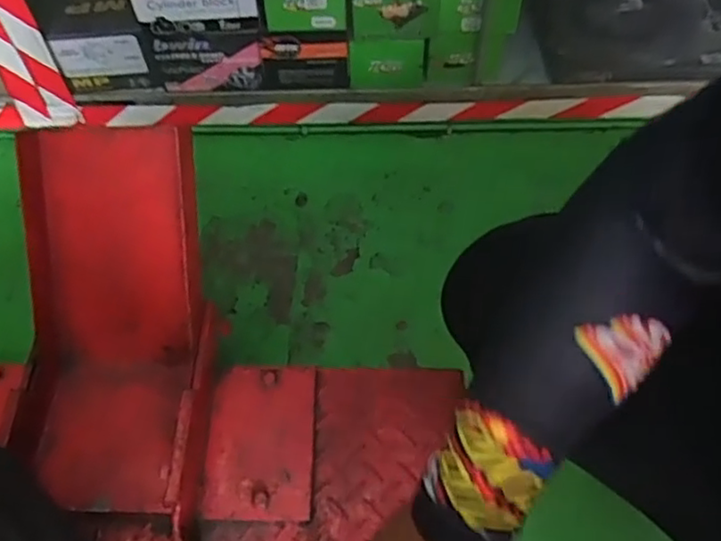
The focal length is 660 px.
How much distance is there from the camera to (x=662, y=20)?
43.29 inches

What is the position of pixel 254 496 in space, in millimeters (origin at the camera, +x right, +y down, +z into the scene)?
(-101, 213, 625)

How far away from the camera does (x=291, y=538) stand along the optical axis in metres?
0.61

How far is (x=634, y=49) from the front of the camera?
1.06 m

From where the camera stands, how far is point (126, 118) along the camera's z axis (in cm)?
105.3

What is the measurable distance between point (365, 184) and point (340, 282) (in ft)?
0.61

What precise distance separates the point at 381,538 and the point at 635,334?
24.5cm

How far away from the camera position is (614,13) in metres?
1.09

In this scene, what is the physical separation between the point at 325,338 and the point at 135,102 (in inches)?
19.99

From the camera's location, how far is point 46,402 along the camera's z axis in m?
0.65

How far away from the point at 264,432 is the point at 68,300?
244 millimetres

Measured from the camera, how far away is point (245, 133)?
3.541 ft

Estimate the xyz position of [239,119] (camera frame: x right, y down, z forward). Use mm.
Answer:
(-202, -250, 1067)

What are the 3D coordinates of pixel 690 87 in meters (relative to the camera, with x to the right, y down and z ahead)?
(0.511, -0.285, 1.031)

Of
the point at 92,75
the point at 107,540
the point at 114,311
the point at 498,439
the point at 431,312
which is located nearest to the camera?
the point at 498,439

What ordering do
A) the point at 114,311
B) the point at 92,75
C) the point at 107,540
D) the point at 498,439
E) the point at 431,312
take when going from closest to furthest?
the point at 498,439 < the point at 107,540 < the point at 114,311 < the point at 431,312 < the point at 92,75

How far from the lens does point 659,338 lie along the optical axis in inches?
15.43

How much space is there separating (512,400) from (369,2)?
0.63 metres

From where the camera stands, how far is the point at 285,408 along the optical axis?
669 millimetres

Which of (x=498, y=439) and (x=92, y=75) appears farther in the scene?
(x=92, y=75)

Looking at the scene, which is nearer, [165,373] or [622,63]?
[165,373]

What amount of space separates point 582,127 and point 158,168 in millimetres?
720

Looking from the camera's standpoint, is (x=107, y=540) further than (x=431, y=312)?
No
